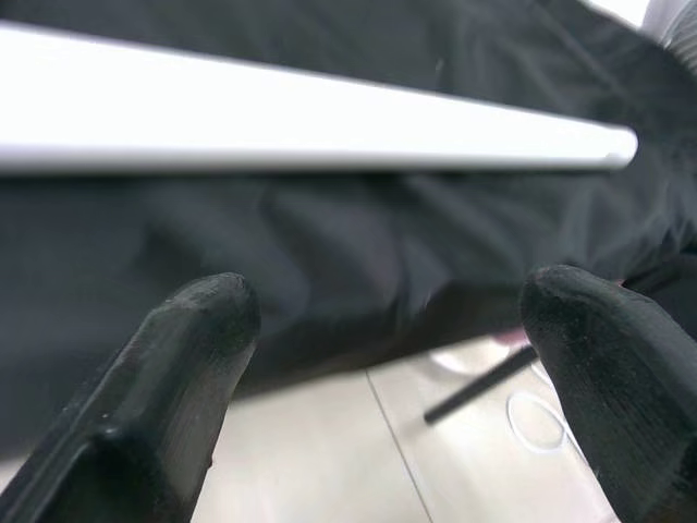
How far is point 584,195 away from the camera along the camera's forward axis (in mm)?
230

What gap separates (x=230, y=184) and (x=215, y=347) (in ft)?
0.263

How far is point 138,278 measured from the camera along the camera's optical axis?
114 mm

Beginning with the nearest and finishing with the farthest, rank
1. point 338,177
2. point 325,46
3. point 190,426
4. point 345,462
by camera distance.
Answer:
point 190,426 → point 338,177 → point 325,46 → point 345,462

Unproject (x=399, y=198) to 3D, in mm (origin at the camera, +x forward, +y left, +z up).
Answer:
(172, -19, 25)

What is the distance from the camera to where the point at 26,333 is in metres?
0.094

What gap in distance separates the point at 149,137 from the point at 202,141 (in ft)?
0.047

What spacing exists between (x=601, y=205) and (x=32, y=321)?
0.816 feet

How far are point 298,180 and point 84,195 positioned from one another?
0.218 feet

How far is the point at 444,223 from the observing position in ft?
0.572

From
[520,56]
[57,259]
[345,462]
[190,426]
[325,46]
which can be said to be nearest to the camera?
[190,426]

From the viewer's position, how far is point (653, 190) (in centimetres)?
26.8

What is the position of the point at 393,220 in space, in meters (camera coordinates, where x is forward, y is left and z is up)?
(0.165, -0.016, 0.016)

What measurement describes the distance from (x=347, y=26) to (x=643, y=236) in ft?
0.667

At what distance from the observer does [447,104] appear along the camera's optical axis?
0.184 metres

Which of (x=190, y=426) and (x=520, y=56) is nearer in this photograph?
(x=190, y=426)

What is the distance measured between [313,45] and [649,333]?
0.202 m

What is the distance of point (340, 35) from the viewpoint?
0.234 meters

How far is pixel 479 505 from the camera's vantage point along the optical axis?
0.848 metres

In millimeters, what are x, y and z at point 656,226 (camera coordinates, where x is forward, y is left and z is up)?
(256, -178, 21)

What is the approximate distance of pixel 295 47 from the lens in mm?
208

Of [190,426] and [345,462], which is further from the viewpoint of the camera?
[345,462]

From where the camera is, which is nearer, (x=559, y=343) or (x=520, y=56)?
(x=559, y=343)
